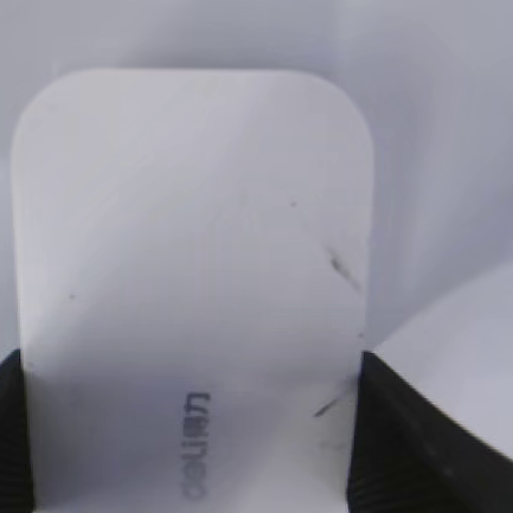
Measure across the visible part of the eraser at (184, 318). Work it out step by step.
Real span: about 6.0 cm
Edge pixels: (19, 318), (364, 318)
Span in pixels = 364 - 19 = 345 px
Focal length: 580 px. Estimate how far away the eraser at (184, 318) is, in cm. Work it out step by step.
Depth = focal length * real span / span in pixels = 580 * 6.0 / 345 = 10.1 cm
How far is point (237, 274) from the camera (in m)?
0.10
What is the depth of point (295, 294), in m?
0.10
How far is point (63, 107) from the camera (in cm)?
9.3
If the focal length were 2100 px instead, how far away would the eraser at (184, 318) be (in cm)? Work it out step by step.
Depth = focal length * real span / span in pixels = 2100 * 6.0 / 345 = 36.5 cm
